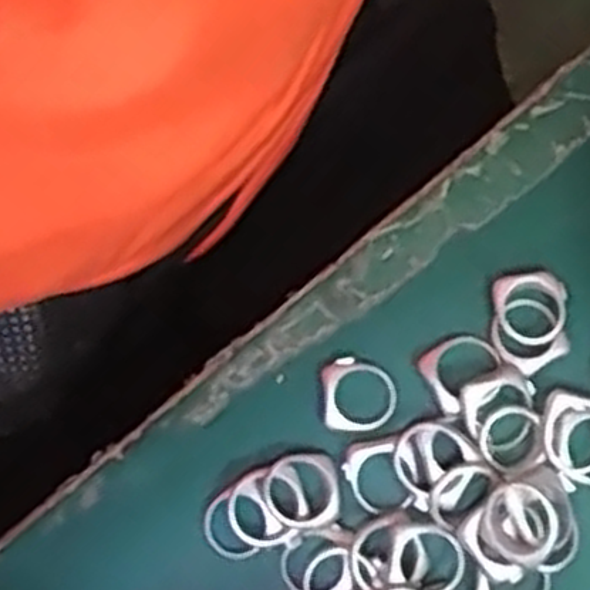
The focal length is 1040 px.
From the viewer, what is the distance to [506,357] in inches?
11.88

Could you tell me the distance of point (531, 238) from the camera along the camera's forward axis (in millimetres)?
312

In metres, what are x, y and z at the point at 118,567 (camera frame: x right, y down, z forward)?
(-0.050, 0.078, 0.305)

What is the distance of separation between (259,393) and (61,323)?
4.21 inches

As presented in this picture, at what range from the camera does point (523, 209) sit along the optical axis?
0.315 metres

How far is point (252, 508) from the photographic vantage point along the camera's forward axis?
298mm

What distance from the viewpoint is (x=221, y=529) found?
30.1cm

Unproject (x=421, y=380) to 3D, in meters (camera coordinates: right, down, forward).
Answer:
(0.037, 0.025, 0.307)

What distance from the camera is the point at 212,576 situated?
30.0 cm

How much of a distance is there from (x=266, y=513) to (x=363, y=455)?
1.25 inches

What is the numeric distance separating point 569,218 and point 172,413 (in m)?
0.132

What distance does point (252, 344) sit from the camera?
311mm

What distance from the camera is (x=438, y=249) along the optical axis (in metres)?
0.312

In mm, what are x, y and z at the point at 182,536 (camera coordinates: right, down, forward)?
(-32, 69, 304)

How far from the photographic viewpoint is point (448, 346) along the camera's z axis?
11.97 inches

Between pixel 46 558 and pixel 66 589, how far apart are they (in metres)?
0.011

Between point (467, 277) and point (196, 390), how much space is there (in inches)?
3.42

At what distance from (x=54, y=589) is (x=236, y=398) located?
0.075 meters
